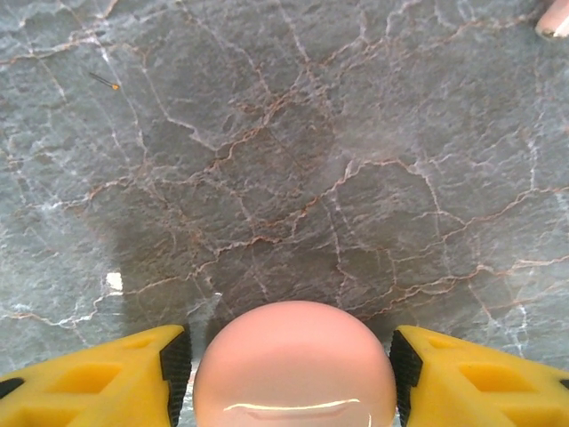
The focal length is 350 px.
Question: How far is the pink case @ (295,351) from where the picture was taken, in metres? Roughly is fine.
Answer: It's roughly 0.07 m from the lens.

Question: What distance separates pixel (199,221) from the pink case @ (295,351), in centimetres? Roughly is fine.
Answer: Roughly 4 cm in a straight line.

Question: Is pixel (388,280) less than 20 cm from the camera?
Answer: yes

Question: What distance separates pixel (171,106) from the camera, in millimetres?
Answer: Roughly 74 mm.

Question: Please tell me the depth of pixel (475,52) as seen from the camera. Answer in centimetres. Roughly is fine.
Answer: Maybe 7 cm.

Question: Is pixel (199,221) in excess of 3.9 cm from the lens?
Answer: yes

